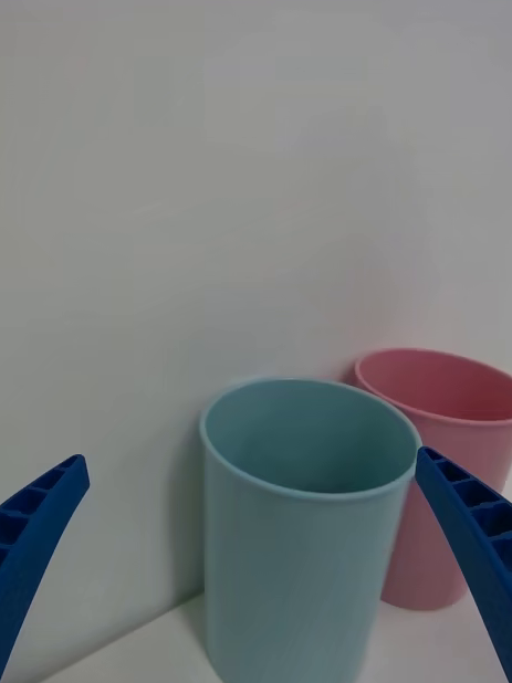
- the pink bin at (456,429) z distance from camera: 351 mm
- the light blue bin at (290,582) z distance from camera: 292 mm
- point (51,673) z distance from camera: 365 mm
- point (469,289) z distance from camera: 562 mm
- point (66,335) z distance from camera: 295 mm
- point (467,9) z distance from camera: 408 mm
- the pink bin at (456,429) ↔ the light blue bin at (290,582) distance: 177 mm
